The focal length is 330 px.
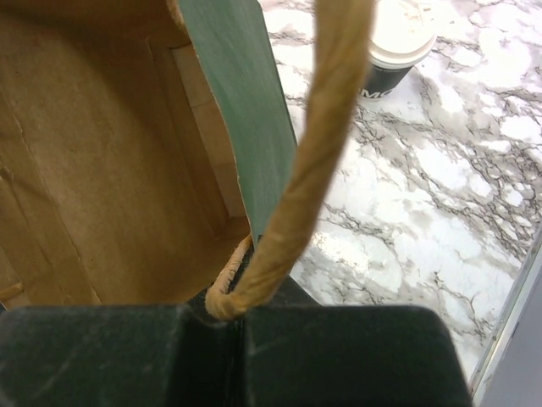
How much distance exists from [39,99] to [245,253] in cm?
17.0

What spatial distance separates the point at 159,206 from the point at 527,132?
0.479 metres

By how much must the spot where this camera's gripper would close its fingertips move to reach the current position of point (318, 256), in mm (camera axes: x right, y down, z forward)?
(63, 45, 270)

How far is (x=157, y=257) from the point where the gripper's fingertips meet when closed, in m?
0.134

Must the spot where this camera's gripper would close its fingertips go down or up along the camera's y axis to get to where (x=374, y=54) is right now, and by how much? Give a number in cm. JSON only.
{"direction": "up", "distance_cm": 17.8}

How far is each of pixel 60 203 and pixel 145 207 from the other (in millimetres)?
62

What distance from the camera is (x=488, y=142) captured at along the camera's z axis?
1.451ft

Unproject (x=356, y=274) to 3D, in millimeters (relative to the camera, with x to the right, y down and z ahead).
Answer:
(103, 86, 414)

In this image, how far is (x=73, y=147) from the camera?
0.213 metres

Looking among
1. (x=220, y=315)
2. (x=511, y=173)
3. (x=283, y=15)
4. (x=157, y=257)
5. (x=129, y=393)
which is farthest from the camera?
(x=283, y=15)

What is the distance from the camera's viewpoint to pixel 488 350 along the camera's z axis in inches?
15.49

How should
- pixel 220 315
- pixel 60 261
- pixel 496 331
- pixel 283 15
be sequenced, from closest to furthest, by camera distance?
pixel 220 315 < pixel 60 261 < pixel 496 331 < pixel 283 15

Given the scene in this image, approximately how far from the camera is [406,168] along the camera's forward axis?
1.438ft

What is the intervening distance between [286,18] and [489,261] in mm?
434

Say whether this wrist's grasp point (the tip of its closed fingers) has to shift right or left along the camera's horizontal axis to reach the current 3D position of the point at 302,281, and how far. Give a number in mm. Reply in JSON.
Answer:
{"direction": "right", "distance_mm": 43}

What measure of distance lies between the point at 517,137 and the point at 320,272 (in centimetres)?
32.3

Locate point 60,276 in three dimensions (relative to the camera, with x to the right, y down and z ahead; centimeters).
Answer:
(-12.2, 4.1, 18.9)

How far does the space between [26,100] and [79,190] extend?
0.193 ft

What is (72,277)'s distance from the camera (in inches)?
7.70

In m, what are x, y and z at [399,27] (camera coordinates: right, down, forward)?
(0.133, -0.187, 0.348)

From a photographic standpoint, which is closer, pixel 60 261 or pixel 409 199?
pixel 60 261

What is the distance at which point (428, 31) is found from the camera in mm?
343

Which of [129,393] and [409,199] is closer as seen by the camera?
[129,393]

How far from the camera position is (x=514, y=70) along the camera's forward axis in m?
0.462

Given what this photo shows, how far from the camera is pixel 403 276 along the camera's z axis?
41.2cm

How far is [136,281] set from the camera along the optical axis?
23.2 centimetres
